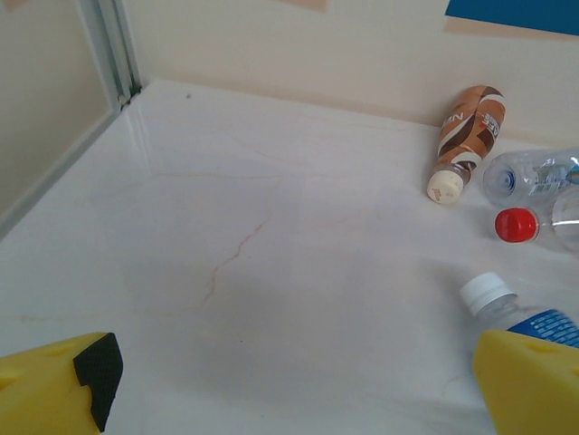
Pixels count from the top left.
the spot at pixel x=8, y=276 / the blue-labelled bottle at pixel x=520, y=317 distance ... 36.2 cm
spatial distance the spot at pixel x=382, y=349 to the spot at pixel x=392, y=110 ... 32.3 cm
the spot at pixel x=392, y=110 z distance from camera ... 46.5 cm
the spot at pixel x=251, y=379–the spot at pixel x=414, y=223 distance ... 20.7 cm
